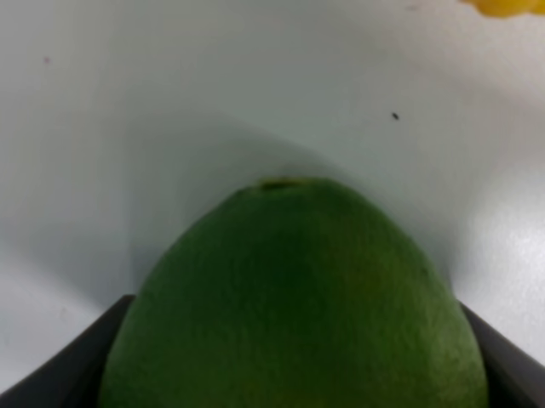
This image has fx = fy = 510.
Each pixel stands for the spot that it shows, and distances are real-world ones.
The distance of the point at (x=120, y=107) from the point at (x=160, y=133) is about 9 mm.
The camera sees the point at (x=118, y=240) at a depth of 120 mm.
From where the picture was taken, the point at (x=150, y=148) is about 109 mm away.
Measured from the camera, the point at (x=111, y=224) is 118 mm away.
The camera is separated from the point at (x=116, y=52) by 102 mm.
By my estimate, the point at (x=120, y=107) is 106 mm from the camera.
